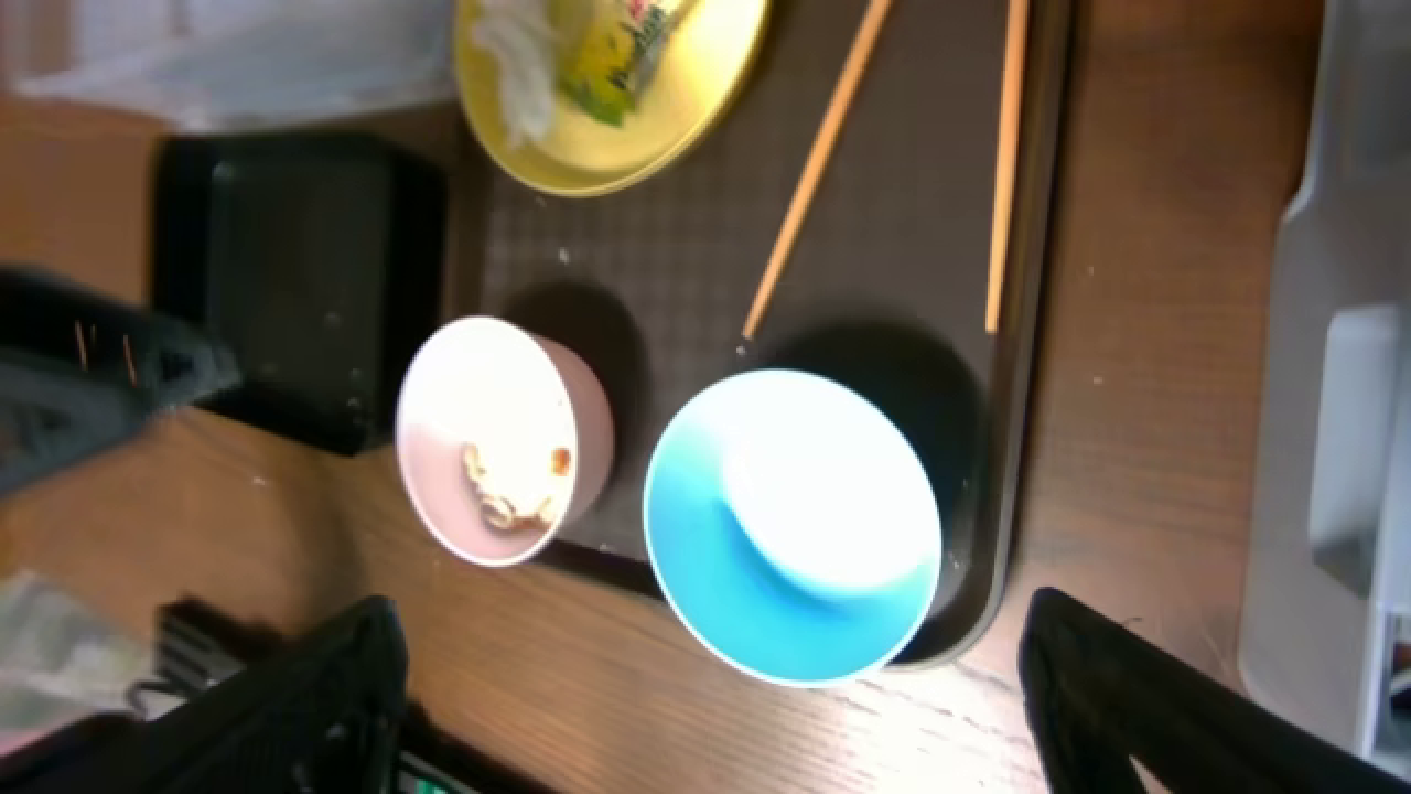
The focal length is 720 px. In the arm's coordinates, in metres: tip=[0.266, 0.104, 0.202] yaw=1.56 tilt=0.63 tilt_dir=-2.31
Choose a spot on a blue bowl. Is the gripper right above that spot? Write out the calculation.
Blue bowl: pixel (801, 638)
Where the gripper would land: (960, 472)
Offset right in the image: about -0.056 m
Offset up in the image: about -0.069 m
Image right, in the arm's axes = (cos(yaw), sin(yaw)) = (cos(1.56), sin(1.56)) = (0.011, 1.000)
Image up, in the arm's axes = (-sin(yaw), cos(yaw)) = (-1.000, 0.011)
Move = offset right * image right + offset up * image up = -0.056 * (0.011, 1.000) + (-0.069) * (-1.000, 0.011) = (0.068, -0.057) m
Target = tip + move = (0.266, 0.104) + (0.068, -0.057) = (0.334, 0.047) m
Length of the move = sqrt(0.068^2 + (-0.057)^2) = 0.089 m
Lined up (within 0.02 m)? 0.089 >= 0.02, so no
